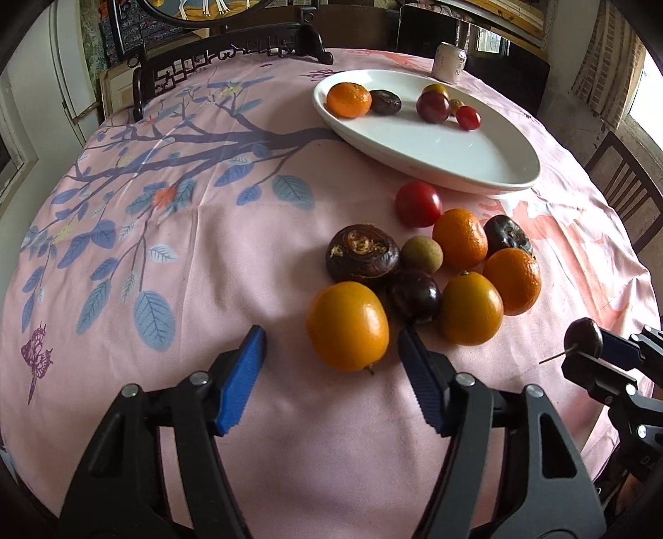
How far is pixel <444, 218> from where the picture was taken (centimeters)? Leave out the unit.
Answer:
13.9
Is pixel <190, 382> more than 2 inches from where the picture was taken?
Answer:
yep
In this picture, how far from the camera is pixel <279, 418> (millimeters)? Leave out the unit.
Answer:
101
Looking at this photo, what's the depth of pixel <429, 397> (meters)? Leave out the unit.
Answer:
0.076
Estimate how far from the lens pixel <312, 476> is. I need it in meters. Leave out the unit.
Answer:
0.085
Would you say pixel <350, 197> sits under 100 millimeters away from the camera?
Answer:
nope
